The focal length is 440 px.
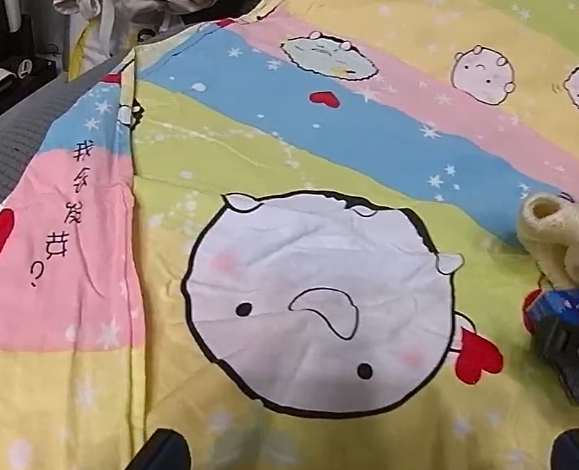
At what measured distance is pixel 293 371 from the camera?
18.7 centimetres

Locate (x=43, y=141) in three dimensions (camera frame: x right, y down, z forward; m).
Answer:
(-0.160, -0.066, 0.248)

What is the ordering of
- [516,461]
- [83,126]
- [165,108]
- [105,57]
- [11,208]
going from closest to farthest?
[516,461] → [11,208] → [83,126] → [165,108] → [105,57]

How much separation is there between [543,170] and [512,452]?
30.4 centimetres

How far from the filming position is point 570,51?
0.42 m

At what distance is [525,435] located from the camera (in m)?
0.18

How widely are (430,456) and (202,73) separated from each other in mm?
318

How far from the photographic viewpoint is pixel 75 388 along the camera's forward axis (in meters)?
0.15

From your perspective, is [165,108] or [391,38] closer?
[165,108]

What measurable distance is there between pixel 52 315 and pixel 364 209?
185 mm

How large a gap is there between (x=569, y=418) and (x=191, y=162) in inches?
10.55

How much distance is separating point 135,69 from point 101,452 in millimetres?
290

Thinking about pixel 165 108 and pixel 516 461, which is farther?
pixel 165 108

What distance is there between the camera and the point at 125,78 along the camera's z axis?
0.30m

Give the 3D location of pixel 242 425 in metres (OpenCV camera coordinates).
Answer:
(-0.021, 0.075, 0.164)

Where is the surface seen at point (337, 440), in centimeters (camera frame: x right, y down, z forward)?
(1.8, 8.5, 16.8)

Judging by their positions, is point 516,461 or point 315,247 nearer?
point 516,461

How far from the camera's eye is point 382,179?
298mm

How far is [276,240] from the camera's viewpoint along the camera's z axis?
9.29 inches

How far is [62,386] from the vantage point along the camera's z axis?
15.3 cm

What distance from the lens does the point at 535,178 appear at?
36.2 cm

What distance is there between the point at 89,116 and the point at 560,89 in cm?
48.3

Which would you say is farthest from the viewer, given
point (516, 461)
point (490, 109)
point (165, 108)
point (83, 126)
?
point (490, 109)
